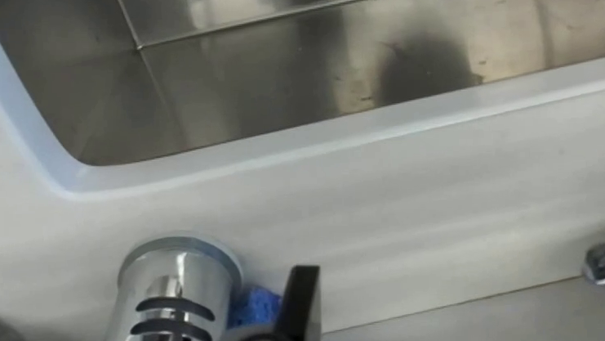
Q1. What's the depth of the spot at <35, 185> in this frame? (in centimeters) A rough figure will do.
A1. The spot at <35, 185> has a depth from the camera of 21 cm.

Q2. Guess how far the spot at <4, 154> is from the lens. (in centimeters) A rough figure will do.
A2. Measured from the camera, the spot at <4, 154> is 21 cm away.

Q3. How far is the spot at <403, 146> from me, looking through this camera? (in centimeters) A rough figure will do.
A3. The distance from the camera to the spot at <403, 146> comes out to 21 cm.

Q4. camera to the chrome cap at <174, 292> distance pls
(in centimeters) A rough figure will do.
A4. The chrome cap at <174, 292> appears at a camera distance of 20 cm.

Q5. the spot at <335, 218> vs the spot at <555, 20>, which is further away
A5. Between the spot at <555, 20> and the spot at <335, 218>, the one that lies farther from the camera is the spot at <555, 20>.

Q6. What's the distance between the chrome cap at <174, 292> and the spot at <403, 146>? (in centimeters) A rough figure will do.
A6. The straight-line distance between the chrome cap at <174, 292> and the spot at <403, 146> is 9 cm.

